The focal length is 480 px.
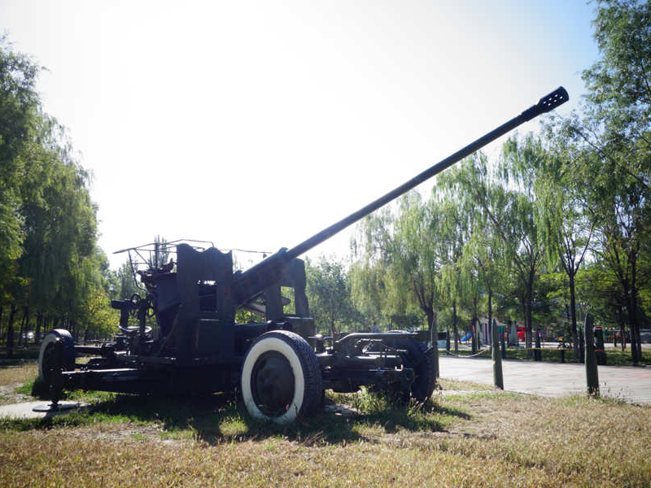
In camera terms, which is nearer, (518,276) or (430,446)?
(430,446)

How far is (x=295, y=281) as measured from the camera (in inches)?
301

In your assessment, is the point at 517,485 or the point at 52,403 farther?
the point at 52,403

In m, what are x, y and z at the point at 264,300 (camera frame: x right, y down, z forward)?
(-0.98, 0.91, 7.66)

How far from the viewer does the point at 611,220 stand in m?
16.8

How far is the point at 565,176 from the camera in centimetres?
1646

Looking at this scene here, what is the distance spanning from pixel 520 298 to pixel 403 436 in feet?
98.2

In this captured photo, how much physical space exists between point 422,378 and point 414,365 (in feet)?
0.82

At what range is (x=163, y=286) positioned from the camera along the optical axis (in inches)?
285

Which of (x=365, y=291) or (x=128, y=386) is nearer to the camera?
(x=128, y=386)

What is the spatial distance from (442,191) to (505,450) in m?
23.1

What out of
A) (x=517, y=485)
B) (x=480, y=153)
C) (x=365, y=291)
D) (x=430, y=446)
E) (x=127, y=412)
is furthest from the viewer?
(x=365, y=291)

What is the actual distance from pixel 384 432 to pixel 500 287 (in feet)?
81.2

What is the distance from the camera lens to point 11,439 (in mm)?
4437

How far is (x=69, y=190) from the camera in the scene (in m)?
20.4

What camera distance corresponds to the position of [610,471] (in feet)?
11.0

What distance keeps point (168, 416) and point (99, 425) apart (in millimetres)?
782

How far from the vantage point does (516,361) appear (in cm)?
2013

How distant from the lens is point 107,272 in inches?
2411

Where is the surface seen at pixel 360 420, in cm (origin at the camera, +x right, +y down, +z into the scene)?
(42, 208, 561)

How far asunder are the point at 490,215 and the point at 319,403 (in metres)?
20.2

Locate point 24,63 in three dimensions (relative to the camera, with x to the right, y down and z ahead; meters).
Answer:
(-9.29, -5.57, 14.82)

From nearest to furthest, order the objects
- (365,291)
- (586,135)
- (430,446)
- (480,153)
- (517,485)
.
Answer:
(517,485)
(430,446)
(586,135)
(480,153)
(365,291)
